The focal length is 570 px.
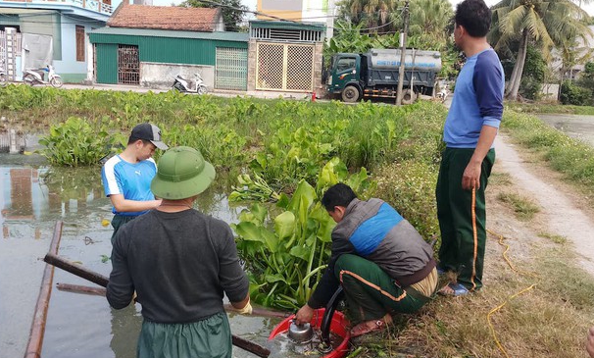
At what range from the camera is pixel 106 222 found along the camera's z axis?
5.84m

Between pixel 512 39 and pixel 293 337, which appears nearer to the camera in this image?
pixel 293 337

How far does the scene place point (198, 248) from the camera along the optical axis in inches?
82.7

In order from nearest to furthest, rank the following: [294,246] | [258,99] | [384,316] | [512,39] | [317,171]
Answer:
[384,316] < [294,246] < [317,171] < [258,99] < [512,39]

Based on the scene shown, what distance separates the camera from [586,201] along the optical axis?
23.0 feet

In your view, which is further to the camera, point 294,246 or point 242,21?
point 242,21

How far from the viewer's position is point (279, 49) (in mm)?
26018

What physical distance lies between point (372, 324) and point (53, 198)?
16.2 feet

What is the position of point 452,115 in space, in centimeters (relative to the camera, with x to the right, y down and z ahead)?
(97, -40, 356)

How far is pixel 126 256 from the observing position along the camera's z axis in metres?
2.18

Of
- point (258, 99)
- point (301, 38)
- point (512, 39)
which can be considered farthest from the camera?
point (512, 39)

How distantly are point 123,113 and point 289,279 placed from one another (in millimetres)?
10059

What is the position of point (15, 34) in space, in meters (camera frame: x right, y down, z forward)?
(-12.60, -6.44, 25.23)

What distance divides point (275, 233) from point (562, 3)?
106 ft

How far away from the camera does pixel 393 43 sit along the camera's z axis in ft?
90.0

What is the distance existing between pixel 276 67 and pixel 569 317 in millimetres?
23807

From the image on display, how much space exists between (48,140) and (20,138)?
3061 millimetres

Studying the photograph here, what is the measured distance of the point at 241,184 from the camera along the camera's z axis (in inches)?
290

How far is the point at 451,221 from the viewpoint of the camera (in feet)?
12.0

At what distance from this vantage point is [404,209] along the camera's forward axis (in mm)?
4771

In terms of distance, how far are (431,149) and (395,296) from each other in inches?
189

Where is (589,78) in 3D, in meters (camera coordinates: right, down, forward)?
(18.67, -6.38, 36.29)

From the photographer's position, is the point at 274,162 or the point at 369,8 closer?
the point at 274,162
